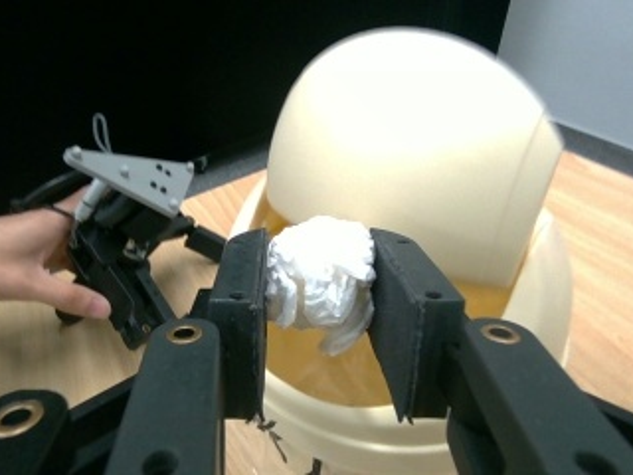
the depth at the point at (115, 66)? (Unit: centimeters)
Depth: 126.0 centimeters.
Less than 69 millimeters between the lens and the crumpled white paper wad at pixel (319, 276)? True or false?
False.
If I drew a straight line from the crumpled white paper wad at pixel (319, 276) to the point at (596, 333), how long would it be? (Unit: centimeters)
30.4 centimeters
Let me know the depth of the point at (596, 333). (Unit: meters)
I'd say 0.318 meters.
